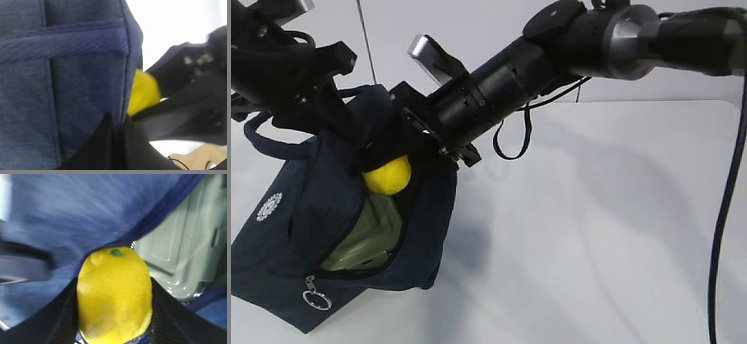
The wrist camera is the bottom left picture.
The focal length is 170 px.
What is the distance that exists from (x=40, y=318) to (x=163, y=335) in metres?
0.06

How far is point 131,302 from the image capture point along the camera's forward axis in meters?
0.10

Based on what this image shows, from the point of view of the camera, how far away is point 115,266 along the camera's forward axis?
0.10 meters

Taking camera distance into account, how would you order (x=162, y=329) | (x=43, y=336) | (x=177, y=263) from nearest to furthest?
(x=43, y=336) < (x=162, y=329) < (x=177, y=263)

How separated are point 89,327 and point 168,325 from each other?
4.2cm

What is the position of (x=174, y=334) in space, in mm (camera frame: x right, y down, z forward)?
(23, 31, 67)

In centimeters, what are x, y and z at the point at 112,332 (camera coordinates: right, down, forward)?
(-0.1, 4.2, 9.2)

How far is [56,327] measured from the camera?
69mm

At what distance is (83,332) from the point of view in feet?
0.32

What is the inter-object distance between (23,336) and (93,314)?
1.56 inches

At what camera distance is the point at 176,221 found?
251mm

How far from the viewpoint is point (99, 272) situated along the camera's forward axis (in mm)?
99

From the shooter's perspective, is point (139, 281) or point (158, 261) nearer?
point (139, 281)

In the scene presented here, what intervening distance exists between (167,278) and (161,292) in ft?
0.61

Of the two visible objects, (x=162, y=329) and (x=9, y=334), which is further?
(x=162, y=329)

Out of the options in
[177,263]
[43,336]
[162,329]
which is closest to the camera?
[43,336]

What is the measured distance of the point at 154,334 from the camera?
0.10 m

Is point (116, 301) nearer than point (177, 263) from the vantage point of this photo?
Yes

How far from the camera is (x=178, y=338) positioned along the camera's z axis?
0.208 ft

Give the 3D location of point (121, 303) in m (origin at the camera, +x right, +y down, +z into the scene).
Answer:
(0.004, 0.027, 0.093)

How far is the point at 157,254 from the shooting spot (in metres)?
0.29

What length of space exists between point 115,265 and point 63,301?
0.110ft

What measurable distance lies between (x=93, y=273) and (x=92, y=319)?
25 mm
